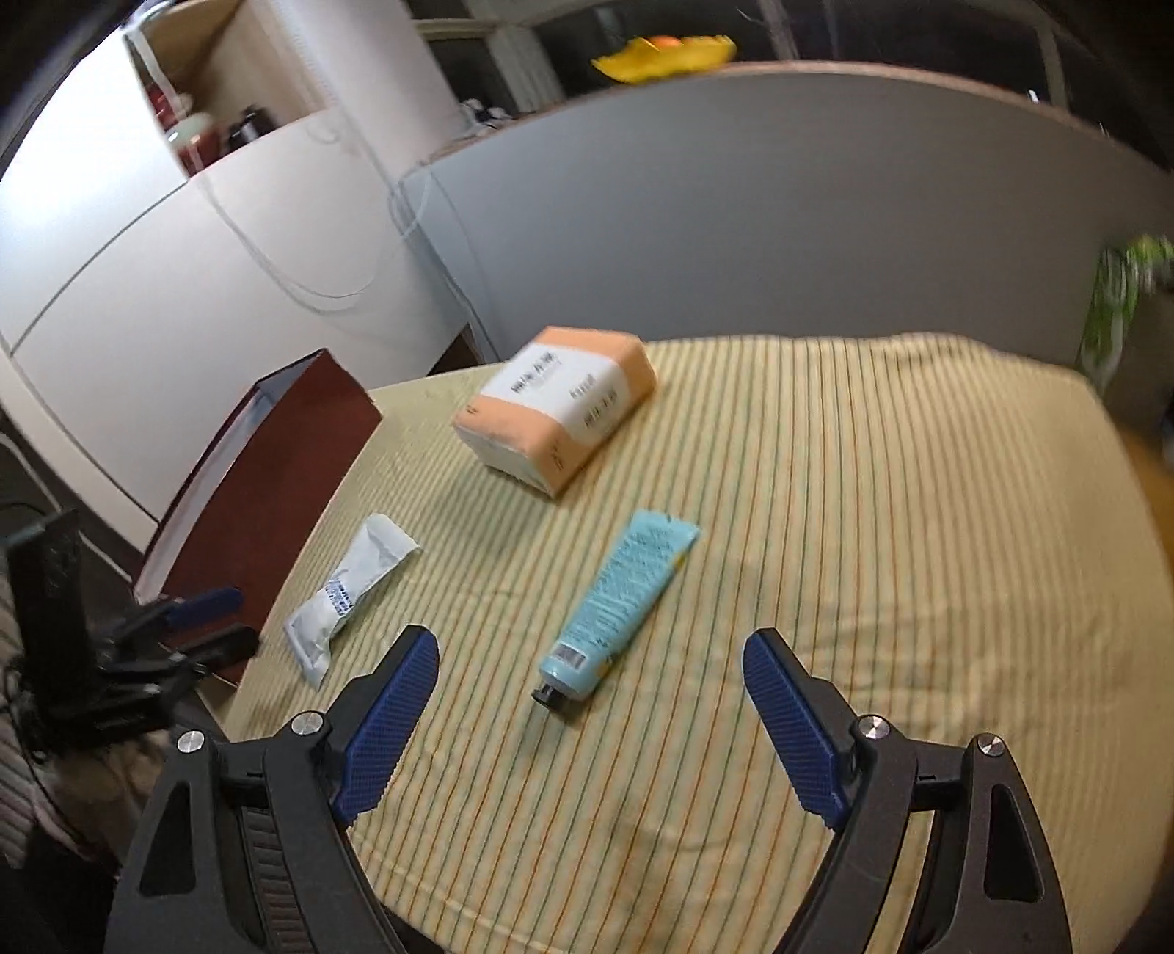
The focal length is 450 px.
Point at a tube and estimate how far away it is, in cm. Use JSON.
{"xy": [617, 602], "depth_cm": 20.3}
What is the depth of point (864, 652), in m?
0.160
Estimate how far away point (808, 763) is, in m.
0.070
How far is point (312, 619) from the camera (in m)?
0.269
